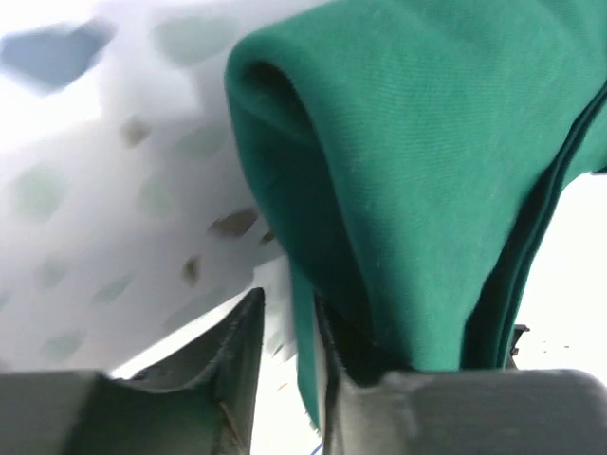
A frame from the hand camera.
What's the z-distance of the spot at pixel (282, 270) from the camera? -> Roughly 16.9 cm.
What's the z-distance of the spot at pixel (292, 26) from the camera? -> Roughly 7.6 cm.
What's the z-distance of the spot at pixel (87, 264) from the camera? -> Roughly 9.4 cm.
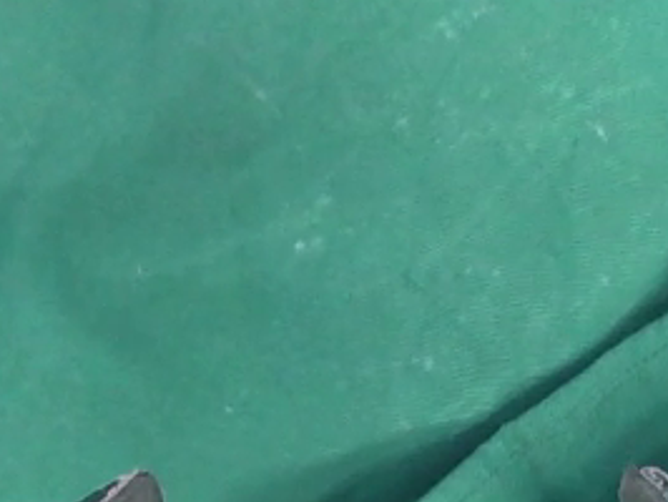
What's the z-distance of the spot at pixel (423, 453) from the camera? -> Roughly 24.0 cm.
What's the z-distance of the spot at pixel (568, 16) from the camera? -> Roughly 21.7 cm.
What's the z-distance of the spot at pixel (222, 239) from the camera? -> Roughly 21.4 cm.
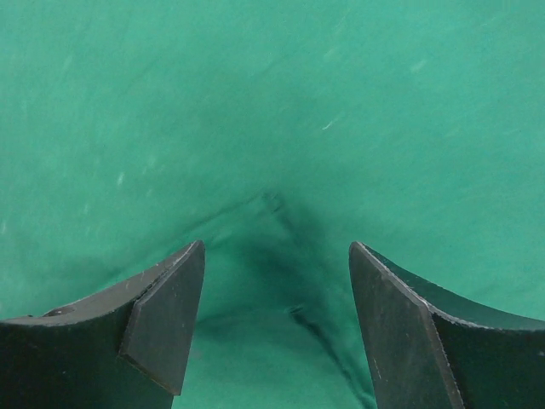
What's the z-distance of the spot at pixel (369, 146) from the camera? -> Roughly 18.5 cm.
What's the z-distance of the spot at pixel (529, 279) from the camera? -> Roughly 19.9 cm.
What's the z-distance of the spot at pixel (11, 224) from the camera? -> Roughly 19.6 cm.
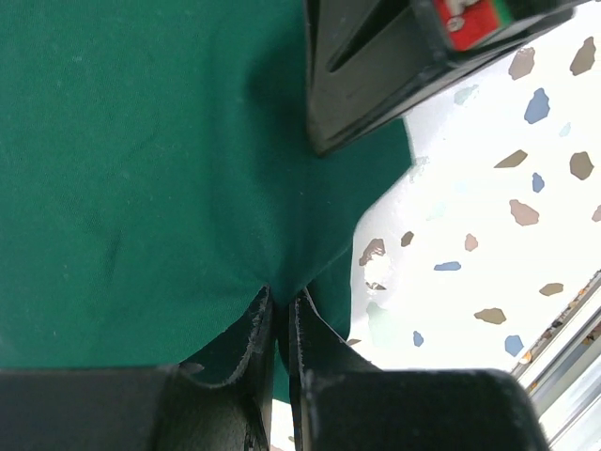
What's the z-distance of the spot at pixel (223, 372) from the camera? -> Roughly 6.9 cm.
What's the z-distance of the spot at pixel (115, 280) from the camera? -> Roughly 18.9 cm.
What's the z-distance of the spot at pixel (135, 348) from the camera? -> Roughly 19.7 cm.
